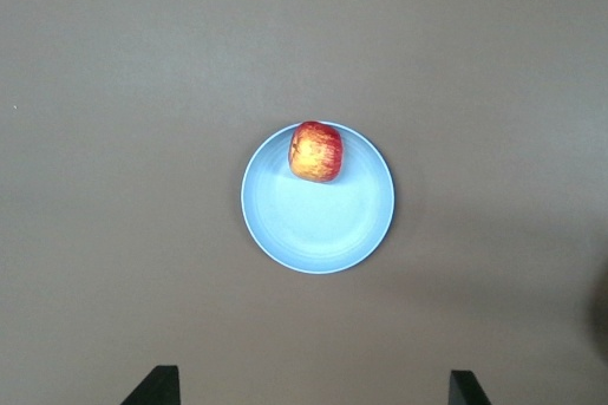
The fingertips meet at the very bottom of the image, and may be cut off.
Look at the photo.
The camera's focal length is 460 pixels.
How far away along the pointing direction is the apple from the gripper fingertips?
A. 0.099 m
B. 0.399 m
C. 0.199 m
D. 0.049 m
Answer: B.
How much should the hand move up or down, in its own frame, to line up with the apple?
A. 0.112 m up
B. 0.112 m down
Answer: A.
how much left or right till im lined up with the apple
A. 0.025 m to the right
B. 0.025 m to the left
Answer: B.
